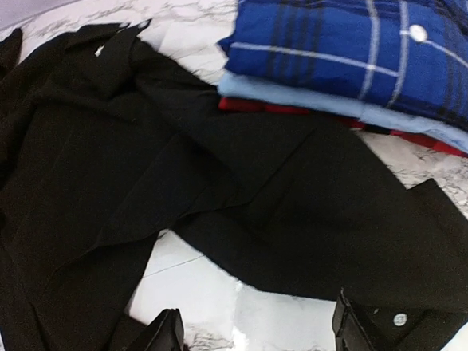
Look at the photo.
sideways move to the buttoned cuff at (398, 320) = right 5.2 inches
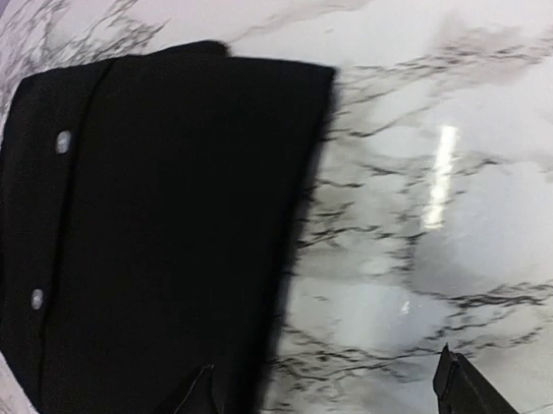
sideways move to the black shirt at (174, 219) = left 2.4 inches
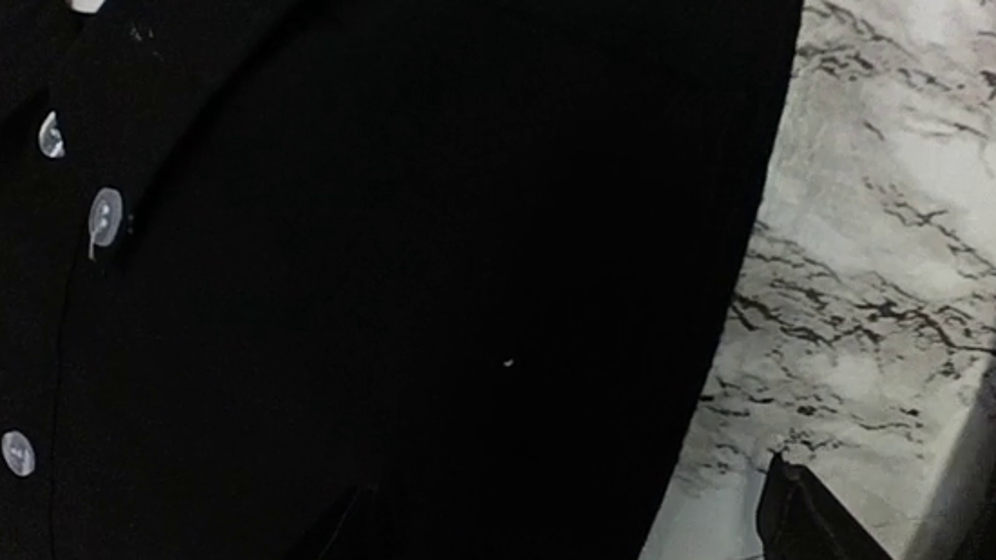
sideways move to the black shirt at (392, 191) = left 1.1 inches
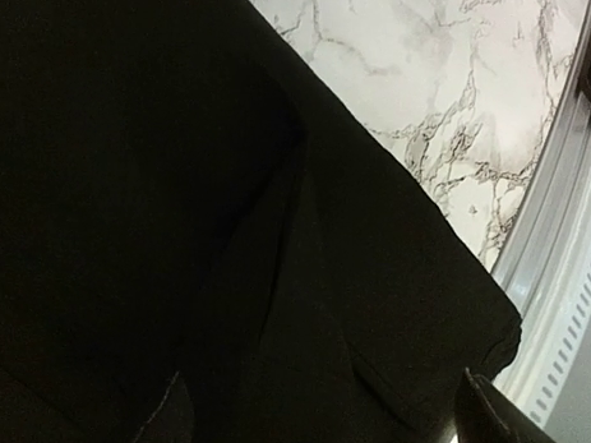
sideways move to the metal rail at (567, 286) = right 7.6 inches
